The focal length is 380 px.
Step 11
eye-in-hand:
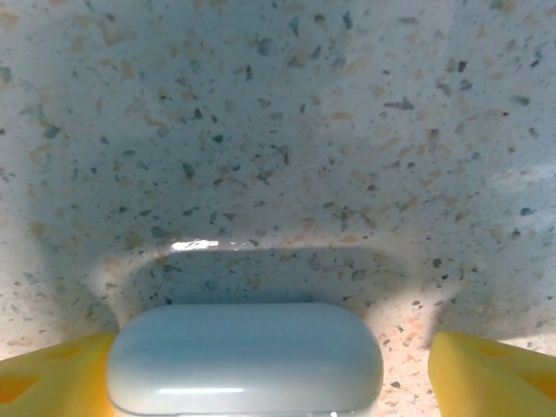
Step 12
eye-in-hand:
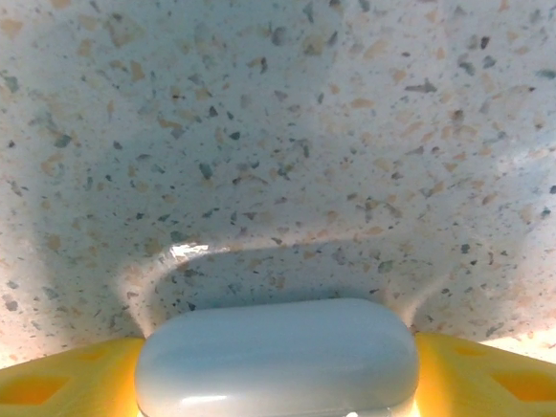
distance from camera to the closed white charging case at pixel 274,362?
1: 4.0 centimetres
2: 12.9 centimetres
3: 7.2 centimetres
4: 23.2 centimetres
3
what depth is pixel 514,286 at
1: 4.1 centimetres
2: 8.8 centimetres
2
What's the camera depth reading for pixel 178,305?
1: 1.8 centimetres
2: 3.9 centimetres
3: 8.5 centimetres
3
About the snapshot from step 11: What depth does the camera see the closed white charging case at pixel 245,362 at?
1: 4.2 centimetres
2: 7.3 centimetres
2
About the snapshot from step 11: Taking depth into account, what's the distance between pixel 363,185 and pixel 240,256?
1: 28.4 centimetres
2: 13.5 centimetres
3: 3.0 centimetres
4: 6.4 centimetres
3
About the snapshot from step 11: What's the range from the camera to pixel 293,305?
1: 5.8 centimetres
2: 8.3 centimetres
2
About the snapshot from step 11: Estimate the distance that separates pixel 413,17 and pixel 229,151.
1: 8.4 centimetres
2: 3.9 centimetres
2
